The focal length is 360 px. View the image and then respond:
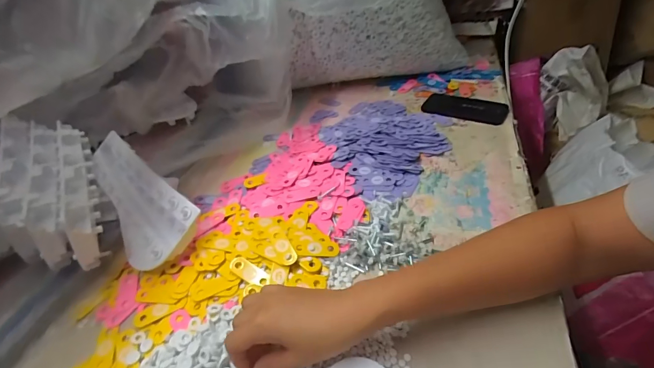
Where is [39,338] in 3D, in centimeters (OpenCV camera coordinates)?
(-34.6, 18.6, 43.4)

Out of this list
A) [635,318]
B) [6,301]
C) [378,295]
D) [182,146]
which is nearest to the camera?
[378,295]

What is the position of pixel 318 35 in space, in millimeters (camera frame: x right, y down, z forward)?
(-18, -319, 775)

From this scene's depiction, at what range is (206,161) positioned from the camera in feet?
2.249

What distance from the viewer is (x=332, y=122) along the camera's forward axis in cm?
81.4

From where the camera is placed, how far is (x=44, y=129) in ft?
1.797

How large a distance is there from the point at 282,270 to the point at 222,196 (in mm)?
219

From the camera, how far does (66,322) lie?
1.485 ft

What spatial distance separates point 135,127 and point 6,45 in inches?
15.61

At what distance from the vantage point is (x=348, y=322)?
33.7 cm

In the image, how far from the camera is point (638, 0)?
3.615 ft

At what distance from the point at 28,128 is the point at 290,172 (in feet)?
1.318

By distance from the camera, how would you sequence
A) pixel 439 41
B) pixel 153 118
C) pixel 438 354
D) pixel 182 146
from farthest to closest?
pixel 439 41, pixel 153 118, pixel 182 146, pixel 438 354

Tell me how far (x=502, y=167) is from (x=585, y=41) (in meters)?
0.845

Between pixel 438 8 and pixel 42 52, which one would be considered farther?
pixel 438 8

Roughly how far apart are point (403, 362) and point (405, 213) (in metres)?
0.229

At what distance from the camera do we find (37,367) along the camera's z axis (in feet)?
1.356

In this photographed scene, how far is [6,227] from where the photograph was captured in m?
0.423

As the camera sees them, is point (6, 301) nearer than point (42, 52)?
No

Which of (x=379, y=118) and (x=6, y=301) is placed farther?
(x=379, y=118)

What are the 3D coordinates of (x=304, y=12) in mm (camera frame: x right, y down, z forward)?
(-45, -340, 712)

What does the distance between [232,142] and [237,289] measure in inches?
14.58

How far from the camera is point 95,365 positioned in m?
0.409
